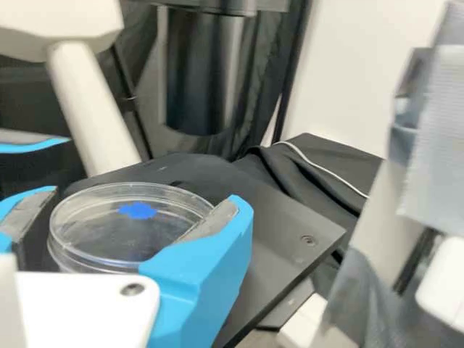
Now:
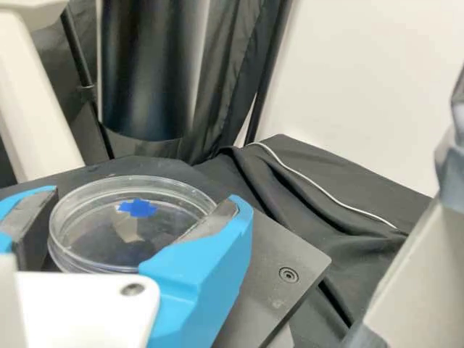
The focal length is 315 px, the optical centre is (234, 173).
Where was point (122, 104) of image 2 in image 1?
[180, 110]
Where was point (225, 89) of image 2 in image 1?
[250, 93]
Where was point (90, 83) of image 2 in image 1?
[133, 95]
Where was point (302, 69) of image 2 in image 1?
[324, 69]
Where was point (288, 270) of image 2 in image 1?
[308, 238]
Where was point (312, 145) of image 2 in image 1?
[337, 142]
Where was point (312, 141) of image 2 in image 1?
[337, 138]
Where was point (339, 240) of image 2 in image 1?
hidden
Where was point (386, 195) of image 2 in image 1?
hidden
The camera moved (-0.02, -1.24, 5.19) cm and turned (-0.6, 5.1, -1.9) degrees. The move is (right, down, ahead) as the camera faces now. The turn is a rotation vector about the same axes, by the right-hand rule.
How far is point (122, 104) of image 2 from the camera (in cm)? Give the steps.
In image 1: (180, 110)
Lens distortion: small
Corrected for the turn = (180, 110) rotated by (0.6, -5.1, 1.9) degrees = (153, 103)
Parallax in x = 153 - 122 = 31 px
Pixels from centre = 153 - 234 = -81 px
Depth = (focal length × move right - pixels from centre × move ahead) / parallax = (315 × (-0.02) - (-81) × 5.19) / 31 = (-6.3 - (-420.39)) / 31 = 414.09 / 31 = 13.4 cm
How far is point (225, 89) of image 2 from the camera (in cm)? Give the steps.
In image 1: (250, 93)
Lens distortion: small
Corrected for the turn = (250, 93) rotated by (0.6, -5.1, 1.9) degrees = (225, 90)
Parallax in y = 90 - 89 = 1 px, too small to triangulate
Depth ≈ 100.9 cm
